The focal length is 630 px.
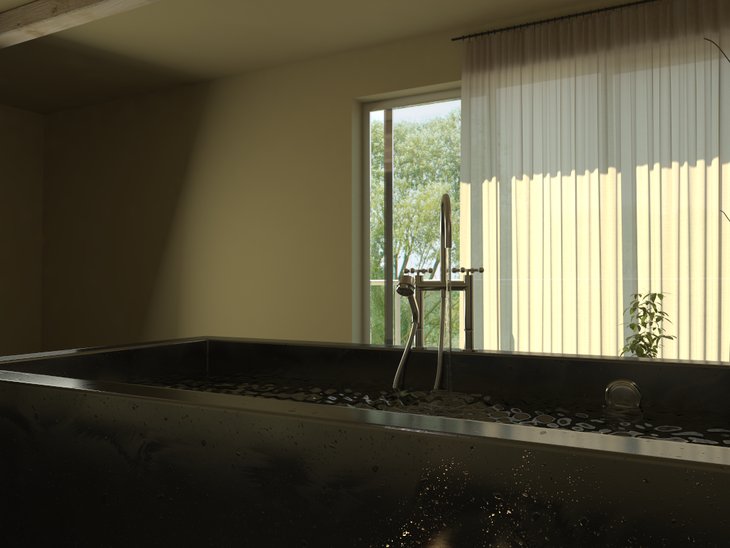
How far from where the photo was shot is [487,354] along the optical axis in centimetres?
182

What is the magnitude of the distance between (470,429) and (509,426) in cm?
6

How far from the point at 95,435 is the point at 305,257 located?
3643mm

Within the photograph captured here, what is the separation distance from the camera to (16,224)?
20.0ft

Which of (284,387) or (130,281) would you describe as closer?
(284,387)

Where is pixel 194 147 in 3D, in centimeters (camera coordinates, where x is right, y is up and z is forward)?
(-144, 99, 537)

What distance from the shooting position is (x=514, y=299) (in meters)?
3.99

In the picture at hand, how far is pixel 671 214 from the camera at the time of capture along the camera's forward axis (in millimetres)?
3556

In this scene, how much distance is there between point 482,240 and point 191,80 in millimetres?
2882

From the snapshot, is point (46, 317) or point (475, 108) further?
point (46, 317)

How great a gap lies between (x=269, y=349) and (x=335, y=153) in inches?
108

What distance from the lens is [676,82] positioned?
3575mm

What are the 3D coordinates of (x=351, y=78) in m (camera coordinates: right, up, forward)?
(-0.10, 1.37, 4.65)

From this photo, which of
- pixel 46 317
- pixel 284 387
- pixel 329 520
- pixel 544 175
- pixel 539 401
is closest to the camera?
pixel 329 520

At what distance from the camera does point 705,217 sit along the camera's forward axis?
3.48m

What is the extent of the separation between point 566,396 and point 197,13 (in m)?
3.40

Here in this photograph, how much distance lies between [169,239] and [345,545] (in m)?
4.91

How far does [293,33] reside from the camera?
4.32 m

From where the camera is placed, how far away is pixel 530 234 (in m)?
3.93

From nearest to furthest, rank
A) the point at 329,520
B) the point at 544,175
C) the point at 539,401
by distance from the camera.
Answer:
the point at 329,520
the point at 539,401
the point at 544,175

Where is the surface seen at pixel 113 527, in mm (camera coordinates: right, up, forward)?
(-453, -475, 1141)

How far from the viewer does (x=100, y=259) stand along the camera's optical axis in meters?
5.90

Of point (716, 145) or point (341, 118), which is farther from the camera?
point (341, 118)
